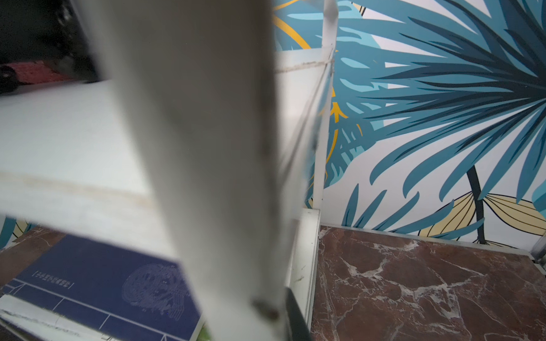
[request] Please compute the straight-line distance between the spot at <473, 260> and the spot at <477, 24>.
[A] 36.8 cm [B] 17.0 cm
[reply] [A] 36.8 cm
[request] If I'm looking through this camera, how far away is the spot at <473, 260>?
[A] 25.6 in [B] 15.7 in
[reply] [B] 15.7 in
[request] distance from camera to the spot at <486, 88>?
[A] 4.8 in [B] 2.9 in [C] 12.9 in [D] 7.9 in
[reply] [C] 12.9 in
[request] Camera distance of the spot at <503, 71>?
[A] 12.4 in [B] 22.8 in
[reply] [A] 12.4 in
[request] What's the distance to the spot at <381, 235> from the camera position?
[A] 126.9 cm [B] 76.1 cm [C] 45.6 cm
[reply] [C] 45.6 cm
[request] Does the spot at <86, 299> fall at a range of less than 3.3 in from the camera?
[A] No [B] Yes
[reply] [A] No
